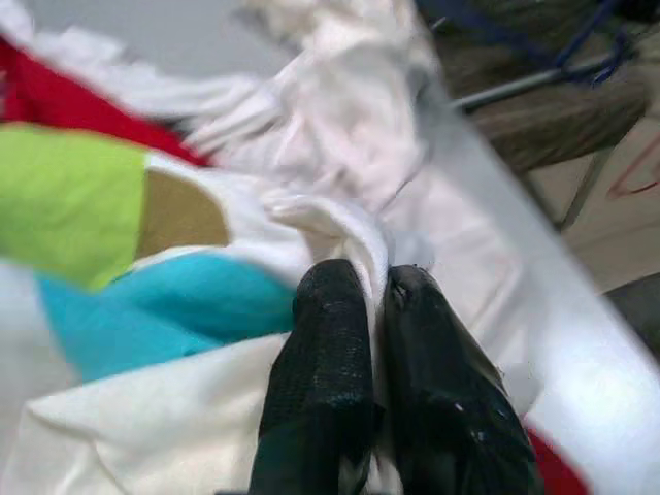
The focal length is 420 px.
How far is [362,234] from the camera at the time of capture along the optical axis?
0.094 metres

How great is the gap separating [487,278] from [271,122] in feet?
0.490

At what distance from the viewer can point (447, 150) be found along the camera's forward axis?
0.255 m

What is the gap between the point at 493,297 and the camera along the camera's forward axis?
0.189 m

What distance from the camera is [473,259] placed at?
0.201 meters

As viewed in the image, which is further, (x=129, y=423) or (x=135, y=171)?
(x=135, y=171)

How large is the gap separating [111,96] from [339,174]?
0.543 feet

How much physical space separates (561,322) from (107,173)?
191 millimetres

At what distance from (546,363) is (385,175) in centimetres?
11.6

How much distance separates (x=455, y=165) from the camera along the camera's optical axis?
0.814 feet

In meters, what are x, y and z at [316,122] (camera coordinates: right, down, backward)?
(-0.009, -0.073, -0.240)

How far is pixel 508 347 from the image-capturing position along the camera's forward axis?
0.175m

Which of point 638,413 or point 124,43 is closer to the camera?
point 638,413

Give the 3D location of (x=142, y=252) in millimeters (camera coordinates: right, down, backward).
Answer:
(-49, 1, -109)

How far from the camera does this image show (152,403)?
0.278 feet

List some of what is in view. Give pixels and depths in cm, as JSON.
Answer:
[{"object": "white cloth", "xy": [331, 222], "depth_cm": 10.3}]

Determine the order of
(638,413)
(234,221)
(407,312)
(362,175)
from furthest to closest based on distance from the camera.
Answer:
(362,175) > (638,413) > (234,221) > (407,312)

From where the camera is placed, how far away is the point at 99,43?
0.354 metres
